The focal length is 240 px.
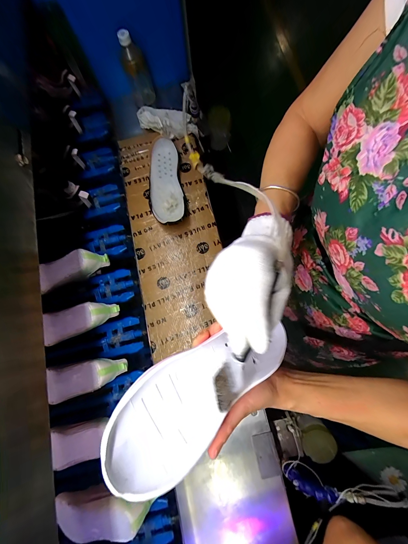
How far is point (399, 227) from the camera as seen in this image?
0.601 ft

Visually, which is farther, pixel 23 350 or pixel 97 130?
pixel 97 130

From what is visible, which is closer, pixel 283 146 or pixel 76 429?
pixel 283 146

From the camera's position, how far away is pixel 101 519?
484 mm

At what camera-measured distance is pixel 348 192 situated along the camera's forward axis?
224 millimetres

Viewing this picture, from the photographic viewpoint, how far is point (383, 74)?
0.594 feet

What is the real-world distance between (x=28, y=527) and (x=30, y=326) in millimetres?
421

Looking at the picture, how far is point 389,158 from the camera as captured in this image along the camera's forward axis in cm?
18.6

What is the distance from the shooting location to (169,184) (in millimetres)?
667

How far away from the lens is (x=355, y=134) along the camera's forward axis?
21.4 cm

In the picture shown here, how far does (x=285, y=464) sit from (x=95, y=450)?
0.397 m

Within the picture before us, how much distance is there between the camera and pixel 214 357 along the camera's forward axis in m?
0.280

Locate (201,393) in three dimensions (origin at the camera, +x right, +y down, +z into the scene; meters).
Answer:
(-0.003, 0.129, 0.257)

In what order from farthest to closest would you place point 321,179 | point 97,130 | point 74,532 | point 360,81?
1. point 97,130
2. point 74,532
3. point 321,179
4. point 360,81

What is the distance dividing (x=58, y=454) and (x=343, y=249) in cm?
69.9

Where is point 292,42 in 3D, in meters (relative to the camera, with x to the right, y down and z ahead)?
(0.618, -1.604, 1.701)

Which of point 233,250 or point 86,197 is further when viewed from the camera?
point 86,197

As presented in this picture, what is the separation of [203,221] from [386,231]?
501 millimetres

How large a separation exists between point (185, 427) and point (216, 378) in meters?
0.056

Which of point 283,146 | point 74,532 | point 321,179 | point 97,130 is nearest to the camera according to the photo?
point 321,179

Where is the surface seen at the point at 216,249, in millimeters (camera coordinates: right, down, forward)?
(32, -60, 638)

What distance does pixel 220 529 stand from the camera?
20.26 inches

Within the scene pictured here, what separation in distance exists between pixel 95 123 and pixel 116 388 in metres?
0.747
